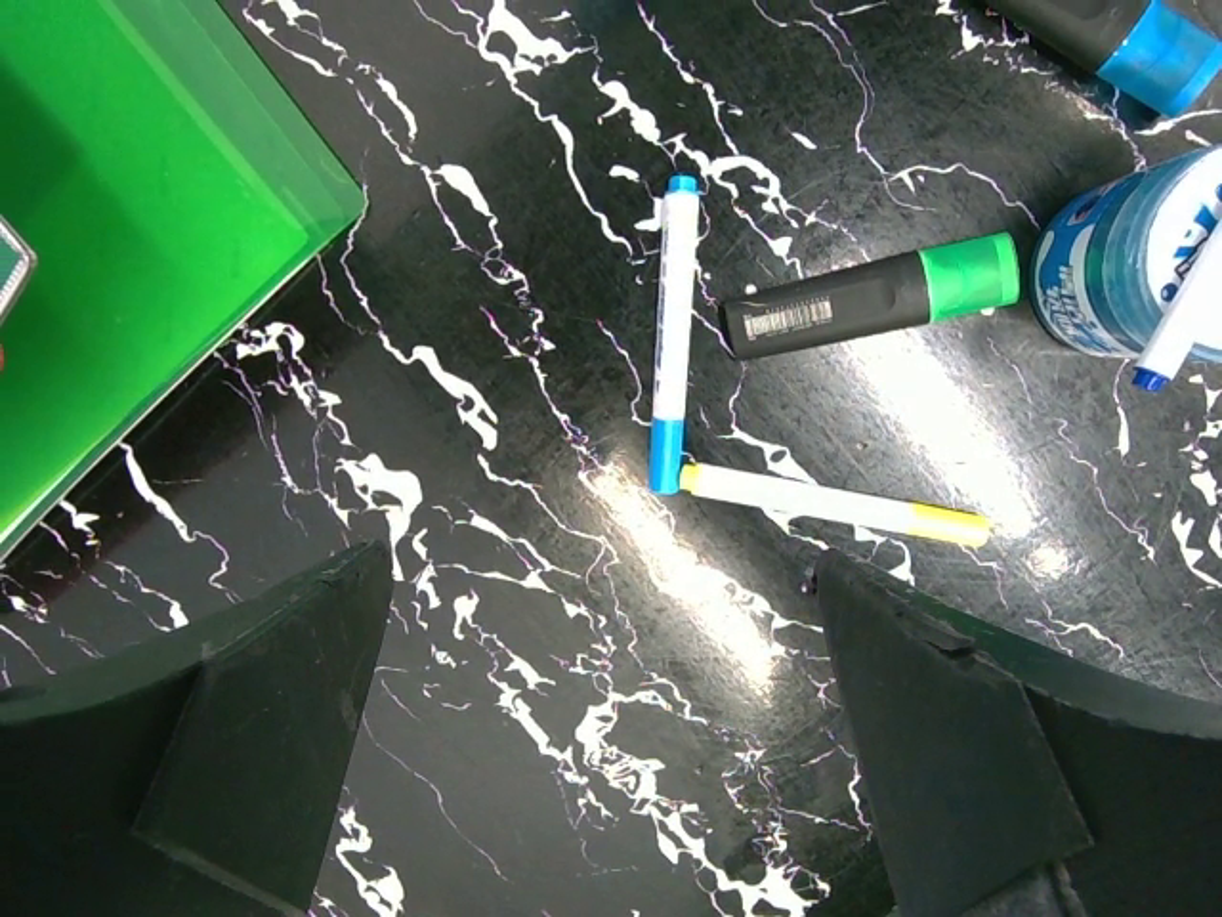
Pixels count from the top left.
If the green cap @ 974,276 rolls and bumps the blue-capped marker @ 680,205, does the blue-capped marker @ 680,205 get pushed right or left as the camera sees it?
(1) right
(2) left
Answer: 2
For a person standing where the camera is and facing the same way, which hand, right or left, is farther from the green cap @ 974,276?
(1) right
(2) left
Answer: 2
